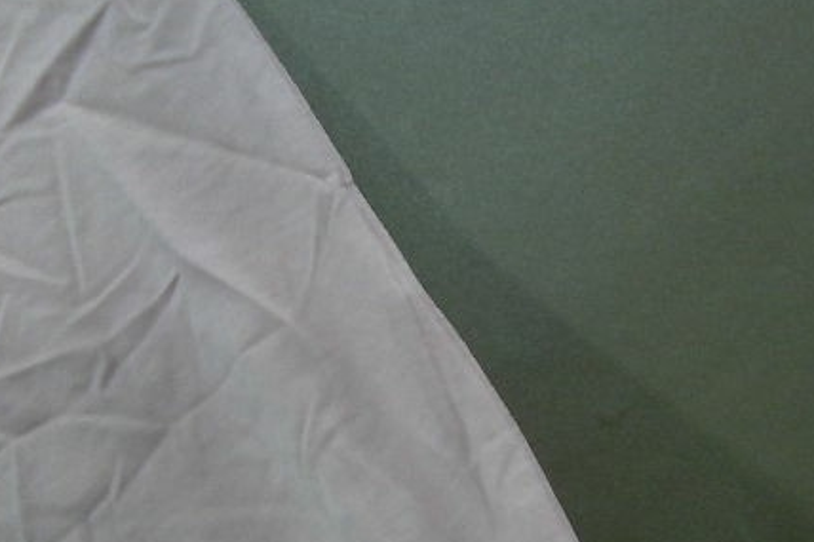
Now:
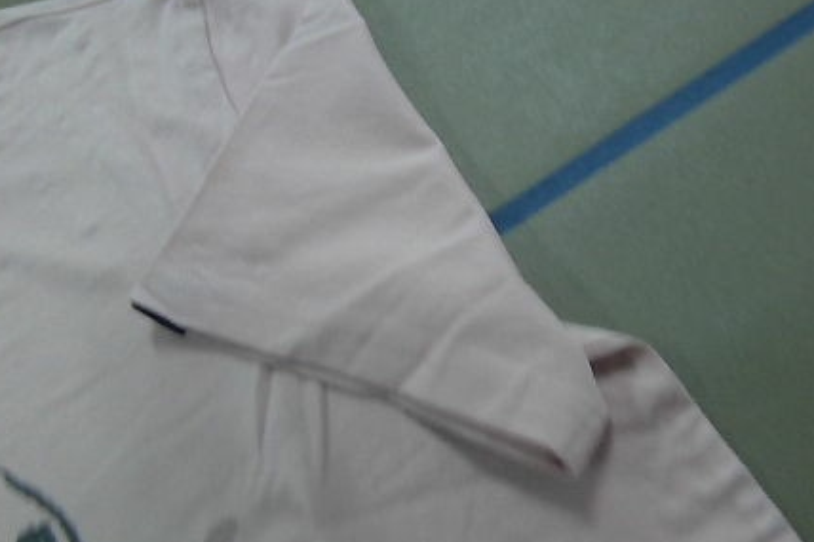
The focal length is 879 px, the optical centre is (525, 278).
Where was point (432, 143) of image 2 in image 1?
out of view
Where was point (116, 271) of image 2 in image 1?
out of view
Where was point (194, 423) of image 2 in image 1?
out of view
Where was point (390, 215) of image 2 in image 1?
out of view
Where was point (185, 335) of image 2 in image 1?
out of view
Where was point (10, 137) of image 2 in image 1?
out of view
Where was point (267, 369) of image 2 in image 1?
out of view
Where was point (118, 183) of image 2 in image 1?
out of view
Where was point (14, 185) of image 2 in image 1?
out of view
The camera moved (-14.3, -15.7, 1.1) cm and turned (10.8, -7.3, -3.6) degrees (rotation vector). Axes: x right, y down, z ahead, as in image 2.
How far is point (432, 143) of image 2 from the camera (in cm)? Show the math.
In image 1: out of view, so can't triangulate
Depth ≈ 31.9 cm
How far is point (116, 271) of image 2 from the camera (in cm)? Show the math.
In image 1: out of view, so can't triangulate
Depth ≈ 32.8 cm
